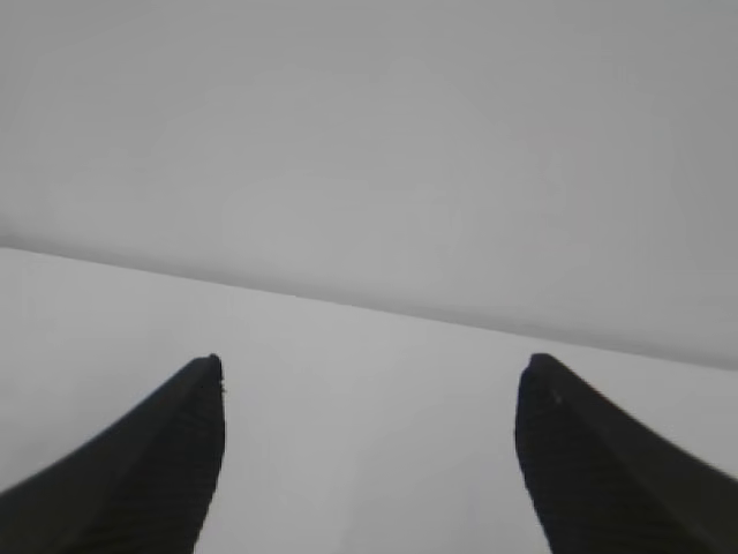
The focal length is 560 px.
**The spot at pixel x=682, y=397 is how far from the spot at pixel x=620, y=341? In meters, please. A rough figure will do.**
0.07 metres

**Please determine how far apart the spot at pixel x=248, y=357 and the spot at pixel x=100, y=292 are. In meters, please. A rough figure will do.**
0.16 metres

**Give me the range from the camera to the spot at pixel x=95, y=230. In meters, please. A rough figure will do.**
0.56 metres

